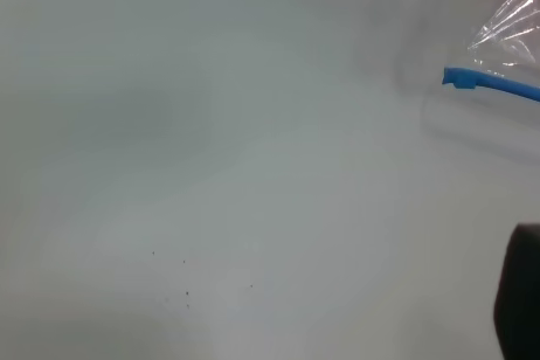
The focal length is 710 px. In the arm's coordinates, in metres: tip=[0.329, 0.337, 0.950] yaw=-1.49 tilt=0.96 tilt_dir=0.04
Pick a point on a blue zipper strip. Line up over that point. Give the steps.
Blue zipper strip: at (500, 87)
Where the gripper would land: below the picture
Gap right in the picture ~ 0.193 m
Gap up in the picture ~ 0.190 m
Picture right, in the arm's axes = (cos(yaw), sin(yaw)) = (cos(-1.49), sin(-1.49)) = (0.081, -0.997)
Picture up, in the arm's axes = (-sin(yaw), cos(yaw)) = (0.997, 0.081)
Move = gap right * picture right + gap up * picture up = 0.193 * (0.081, -0.997) + 0.190 * (0.997, 0.081) = (0.205, -0.177) m
Goal = tip + move = (0.329, 0.337) + (0.205, -0.177) = (0.534, 0.160) m
Length of the move = sqrt(0.205**2 + (-0.177)**2) = 0.271 m
Lined up to begin with (within 0.02 m)? 0.271 >= 0.02, so no
